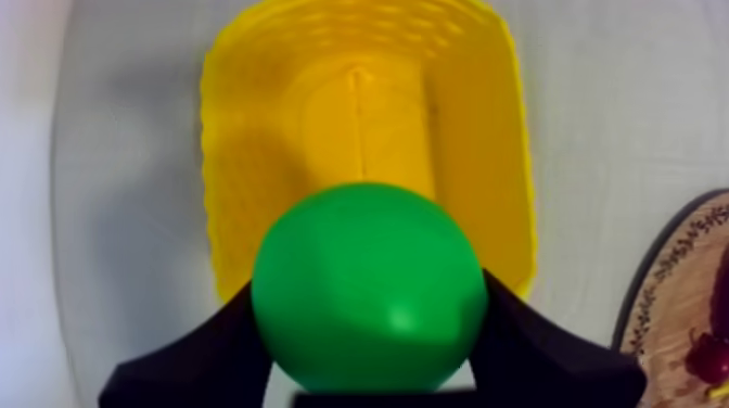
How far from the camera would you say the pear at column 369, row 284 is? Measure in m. It's roughly 0.097 m from the lens.
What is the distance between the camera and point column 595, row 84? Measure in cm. Point column 595, row 84 sits about 34.3 cm away.
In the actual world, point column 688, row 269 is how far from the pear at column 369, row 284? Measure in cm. Around 41.6 cm, point to point.
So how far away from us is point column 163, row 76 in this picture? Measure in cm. Somewhere near 34.1 cm.
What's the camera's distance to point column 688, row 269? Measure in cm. 33.7 cm from the camera.
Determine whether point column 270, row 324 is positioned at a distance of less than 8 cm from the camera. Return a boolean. false
